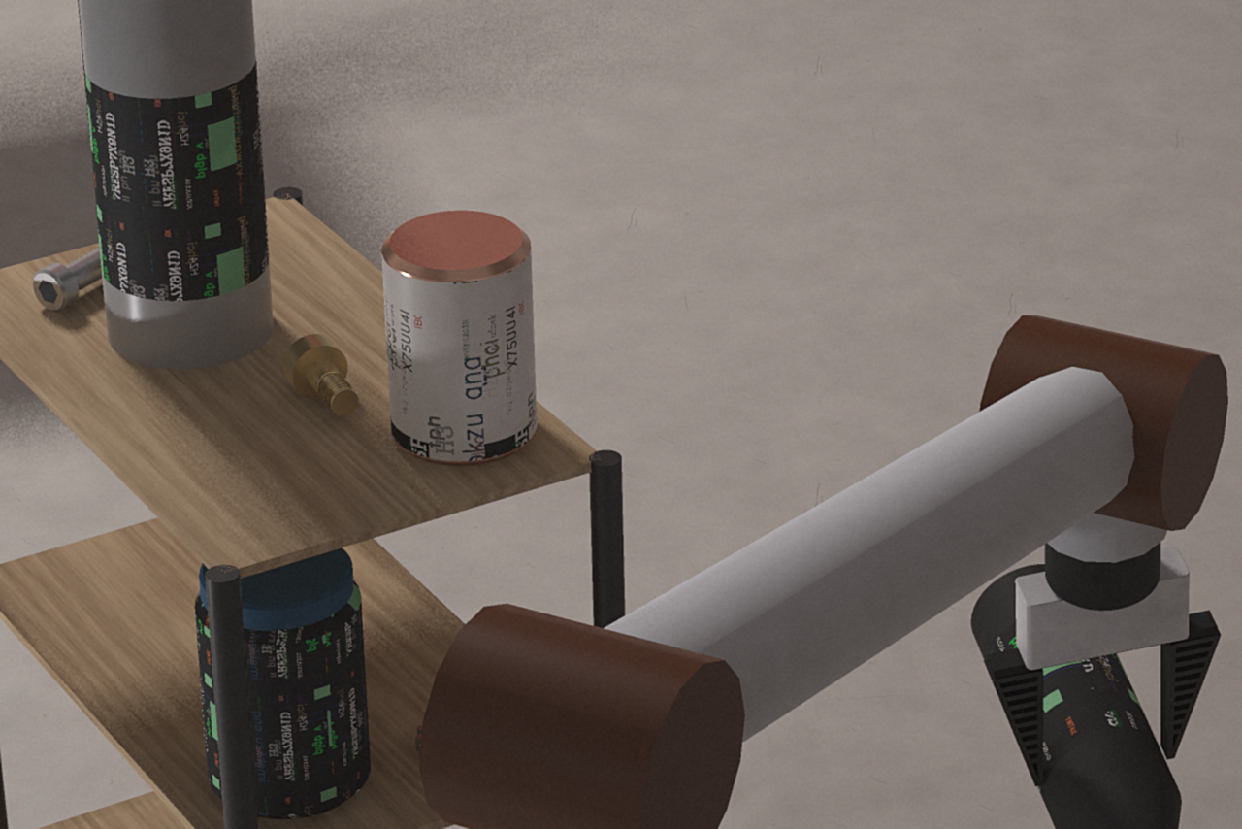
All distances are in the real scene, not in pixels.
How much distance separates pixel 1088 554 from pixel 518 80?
1.572 metres

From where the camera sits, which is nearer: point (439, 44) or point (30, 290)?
point (30, 290)

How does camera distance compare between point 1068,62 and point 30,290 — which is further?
point 1068,62

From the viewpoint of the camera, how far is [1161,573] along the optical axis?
2517 millimetres

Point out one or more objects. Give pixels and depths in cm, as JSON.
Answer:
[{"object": "jar", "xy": [297, 685], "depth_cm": 221.6}, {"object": "can", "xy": [460, 337], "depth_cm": 216.9}]

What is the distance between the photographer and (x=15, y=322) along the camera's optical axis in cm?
235.5

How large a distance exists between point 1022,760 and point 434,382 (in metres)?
0.895

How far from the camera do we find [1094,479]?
2.341 metres

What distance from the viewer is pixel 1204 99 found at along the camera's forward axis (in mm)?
3879

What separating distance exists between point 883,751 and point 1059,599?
491mm

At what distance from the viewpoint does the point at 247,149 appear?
227.0 cm

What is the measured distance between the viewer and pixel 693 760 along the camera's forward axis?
1.920m

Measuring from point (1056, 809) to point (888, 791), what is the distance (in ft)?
1.167

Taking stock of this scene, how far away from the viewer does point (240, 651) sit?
2.136 metres

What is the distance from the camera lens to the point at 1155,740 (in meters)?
2.612

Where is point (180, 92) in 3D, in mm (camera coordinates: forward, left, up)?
(2230, 222, 162)

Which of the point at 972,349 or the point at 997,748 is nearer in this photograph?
the point at 997,748

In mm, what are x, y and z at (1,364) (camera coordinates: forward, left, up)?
(3489, 490, 40)
